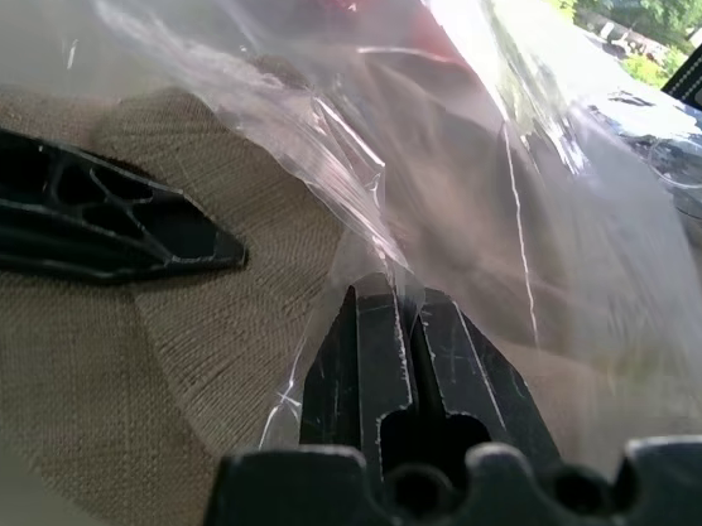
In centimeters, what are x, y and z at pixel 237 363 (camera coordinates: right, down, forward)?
(-2.5, 2.2, 10.9)

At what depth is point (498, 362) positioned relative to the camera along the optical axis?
0.071 meters

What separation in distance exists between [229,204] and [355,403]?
0.078 meters

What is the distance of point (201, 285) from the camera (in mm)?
113

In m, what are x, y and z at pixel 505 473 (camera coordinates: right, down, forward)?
(0.020, 0.027, 0.062)

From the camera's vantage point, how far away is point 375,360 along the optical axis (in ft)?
0.220

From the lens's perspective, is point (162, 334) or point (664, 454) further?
point (162, 334)

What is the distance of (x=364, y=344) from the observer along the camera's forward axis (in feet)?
0.228

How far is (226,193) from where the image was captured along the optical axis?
12.7cm

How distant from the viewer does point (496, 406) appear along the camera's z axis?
63mm

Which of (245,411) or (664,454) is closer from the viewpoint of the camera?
(664,454)

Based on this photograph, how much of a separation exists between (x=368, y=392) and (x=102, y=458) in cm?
7.1

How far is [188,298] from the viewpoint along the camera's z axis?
0.362ft

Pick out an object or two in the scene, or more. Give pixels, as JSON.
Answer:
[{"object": "cap", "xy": [125, 401]}]

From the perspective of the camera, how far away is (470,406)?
2.47 inches

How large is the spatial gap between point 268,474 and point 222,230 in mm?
74

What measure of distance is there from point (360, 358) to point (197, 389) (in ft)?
0.166

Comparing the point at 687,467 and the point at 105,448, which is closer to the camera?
the point at 687,467
